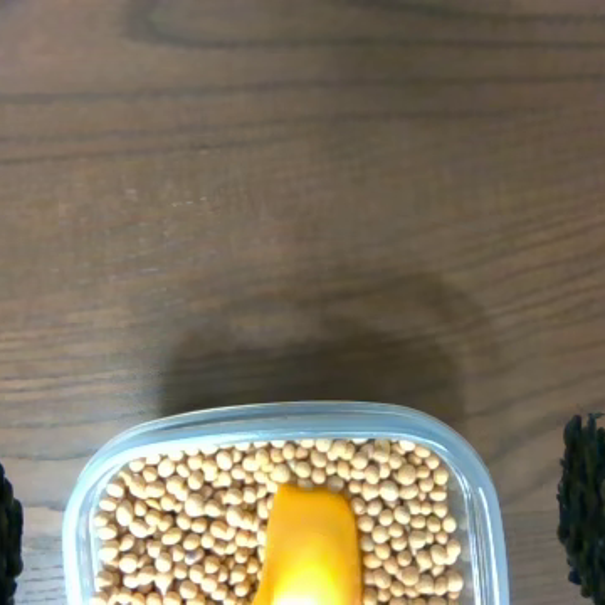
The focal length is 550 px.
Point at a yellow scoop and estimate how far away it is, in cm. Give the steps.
Location: (313, 552)
Opposite edges: (266, 545), (357, 545)
Size in the image = 357 − 266 = 91 px
True size ≈ 3.3 cm
Depth = focal length × true size ÷ size in the image = 550 × 3.3 ÷ 91 = 19.9 cm
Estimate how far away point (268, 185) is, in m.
0.27
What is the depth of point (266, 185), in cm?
26.5
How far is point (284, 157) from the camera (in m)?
0.26
